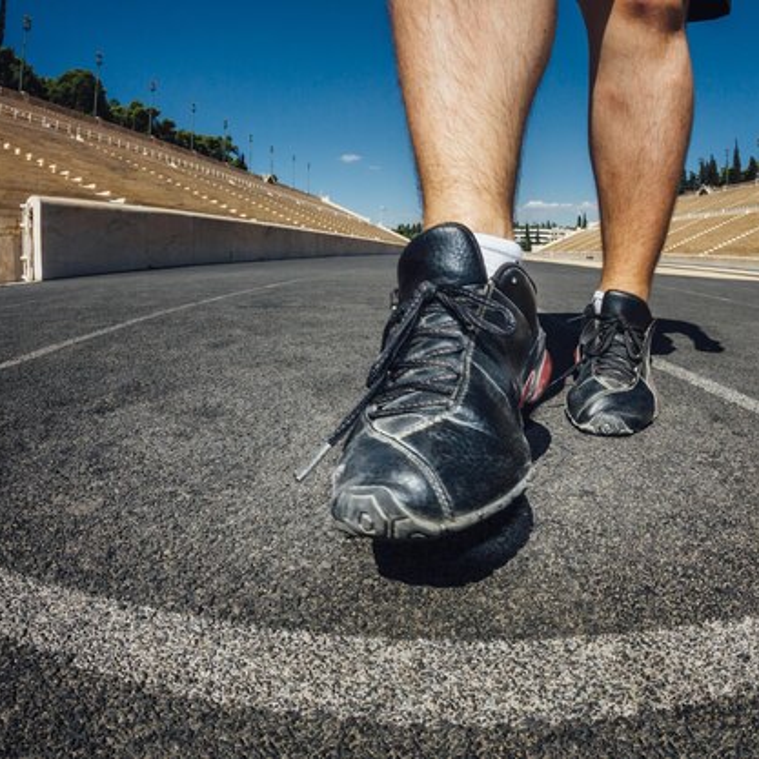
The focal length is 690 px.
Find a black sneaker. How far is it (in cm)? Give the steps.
Location: (443, 399)
Edge pixels: (403, 537), (472, 235)
Apparent span = sqrt((472 - 403)^2 + (537 - 235)^2) = 310 px
Actual span ≈ 18.8 cm
Depth = focal length * actual span / apparent span = 690 * 18.8 / 310 = 41.8 cm
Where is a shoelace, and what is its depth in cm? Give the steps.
Location: (401, 366)
Edge pixels: (295, 474), (488, 295)
Apparent span = sqrt((488 - 295)^2 + (474 - 295)^2) = 263 px
Actual span ≈ 16.8 cm
Depth = focal length * actual span / apparent span = 690 * 16.8 / 263 = 44.1 cm
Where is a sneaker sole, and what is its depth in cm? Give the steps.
Location: (410, 526)
Edge pixels: (355, 536), (550, 381)
Apparent span = sqrt((550 - 355)^2 + (536 - 381)^2) = 249 px
Actual span ≈ 12.6 cm
Depth = focal length * actual span / apparent span = 690 * 12.6 / 249 = 34.9 cm
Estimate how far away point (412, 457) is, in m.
0.37
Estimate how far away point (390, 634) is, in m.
0.33
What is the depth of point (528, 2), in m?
0.51
